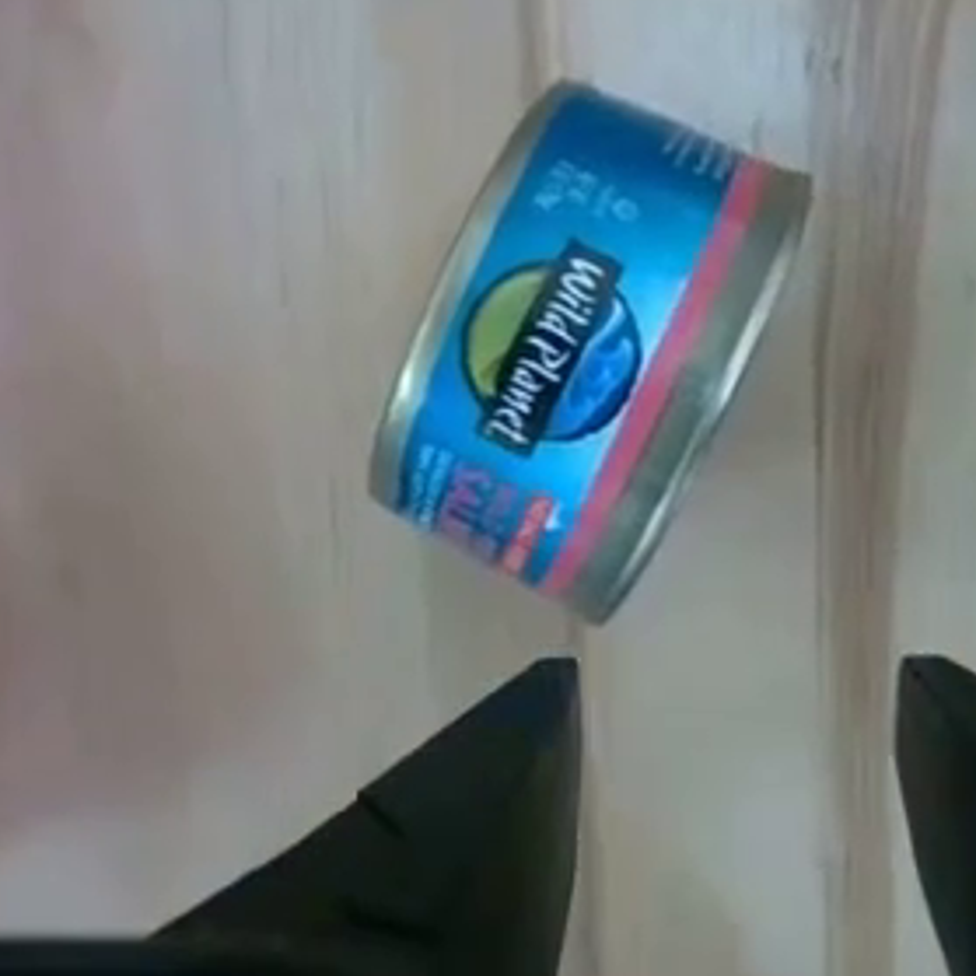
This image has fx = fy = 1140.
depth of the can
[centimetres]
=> 15.7
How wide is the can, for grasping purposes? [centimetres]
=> 4.3
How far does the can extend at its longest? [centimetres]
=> 7.2
